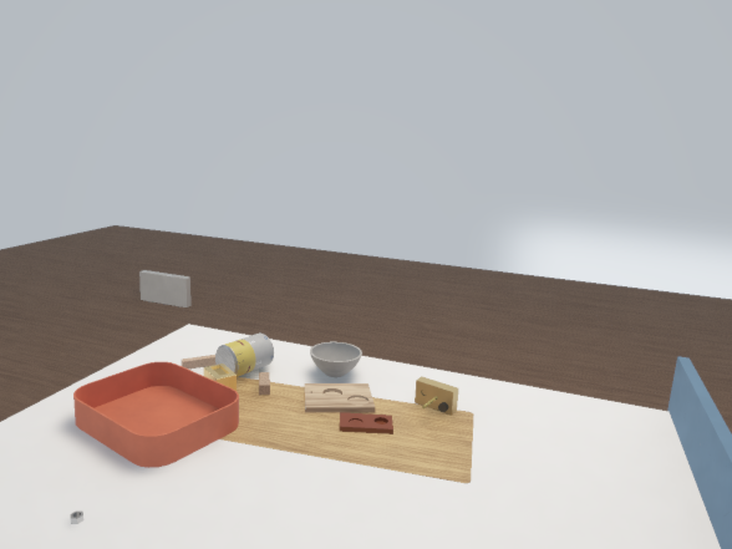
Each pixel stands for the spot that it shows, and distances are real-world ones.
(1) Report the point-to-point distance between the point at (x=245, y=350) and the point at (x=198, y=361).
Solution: approximately 128 mm
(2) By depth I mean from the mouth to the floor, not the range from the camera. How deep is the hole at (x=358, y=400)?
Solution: approximately 5 mm
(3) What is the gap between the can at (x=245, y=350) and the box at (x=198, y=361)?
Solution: approximately 34 mm
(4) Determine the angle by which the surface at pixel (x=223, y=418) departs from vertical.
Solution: approximately 0 deg
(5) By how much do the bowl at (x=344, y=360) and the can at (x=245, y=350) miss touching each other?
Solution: approximately 79 mm
